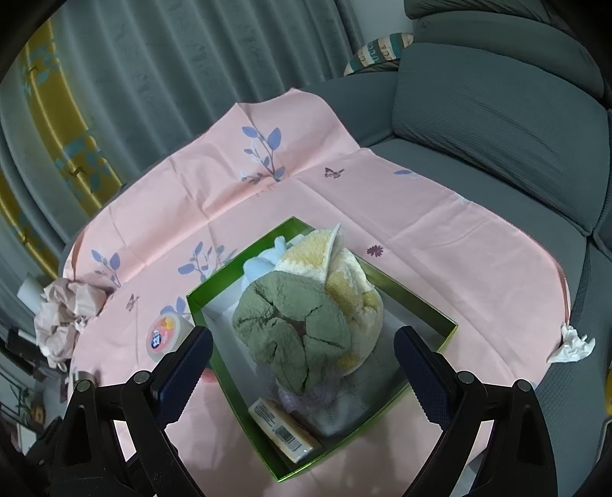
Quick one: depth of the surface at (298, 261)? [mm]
The camera is 222 millimeters from the surface at (298, 261).

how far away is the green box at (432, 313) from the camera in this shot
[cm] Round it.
The depth is 19 centimeters.

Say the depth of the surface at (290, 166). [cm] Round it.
Roughly 60 centimeters from the viewpoint.

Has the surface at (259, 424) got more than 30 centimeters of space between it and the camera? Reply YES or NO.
NO

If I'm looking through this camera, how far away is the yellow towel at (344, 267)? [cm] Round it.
24 centimeters.

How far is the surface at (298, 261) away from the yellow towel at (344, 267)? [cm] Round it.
Approximately 5 centimeters.

